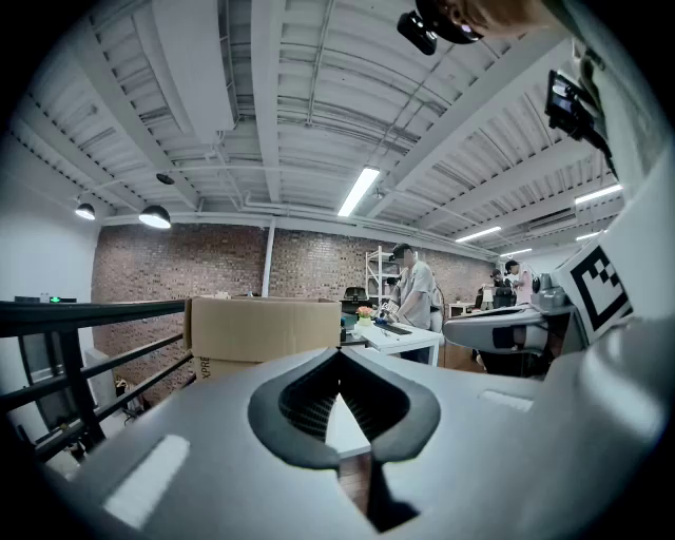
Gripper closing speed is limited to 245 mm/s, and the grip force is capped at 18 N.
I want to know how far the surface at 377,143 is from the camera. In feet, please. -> 5.7
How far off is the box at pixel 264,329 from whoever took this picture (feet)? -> 1.2
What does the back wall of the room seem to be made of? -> Brick
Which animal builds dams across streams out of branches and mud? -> Beavers build dams across streams out of branches and mud.
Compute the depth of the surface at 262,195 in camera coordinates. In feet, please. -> 9.6
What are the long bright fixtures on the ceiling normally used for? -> They are used to light up the room.
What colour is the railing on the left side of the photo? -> The railing is black.
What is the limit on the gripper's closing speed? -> The gripper's closing speed is limited to 245 mm/s.
